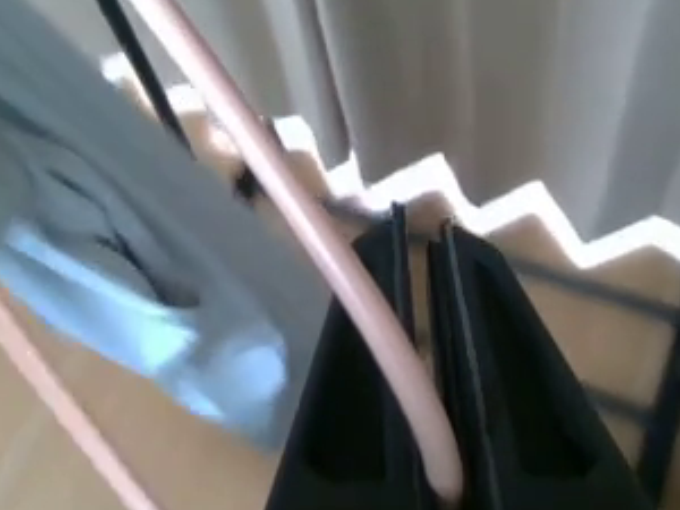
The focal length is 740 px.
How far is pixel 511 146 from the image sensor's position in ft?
3.489

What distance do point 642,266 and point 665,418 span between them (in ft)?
0.767

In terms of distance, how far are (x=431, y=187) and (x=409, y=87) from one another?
0.229 metres

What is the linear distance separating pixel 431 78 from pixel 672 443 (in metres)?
0.592

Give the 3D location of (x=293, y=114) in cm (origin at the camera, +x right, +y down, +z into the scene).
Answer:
(-7.2, -22.3, 118.4)

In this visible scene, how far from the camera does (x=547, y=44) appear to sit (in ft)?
2.805

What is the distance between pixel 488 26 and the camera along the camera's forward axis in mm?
860

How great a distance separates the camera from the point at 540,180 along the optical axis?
111.2 centimetres

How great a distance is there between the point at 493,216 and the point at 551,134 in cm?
19.3

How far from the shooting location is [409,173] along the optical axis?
123.2cm

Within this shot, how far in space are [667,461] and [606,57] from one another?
0.537 meters

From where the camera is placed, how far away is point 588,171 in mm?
1034

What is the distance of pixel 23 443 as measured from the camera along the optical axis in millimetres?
1121

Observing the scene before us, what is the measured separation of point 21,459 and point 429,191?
75.8 centimetres

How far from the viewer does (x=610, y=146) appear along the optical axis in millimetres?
958

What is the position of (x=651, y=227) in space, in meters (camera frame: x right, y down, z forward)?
(0.479, -0.041, 1.108)

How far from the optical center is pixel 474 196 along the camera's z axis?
3.911 ft

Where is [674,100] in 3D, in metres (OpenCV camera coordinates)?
(0.402, -0.185, 0.868)
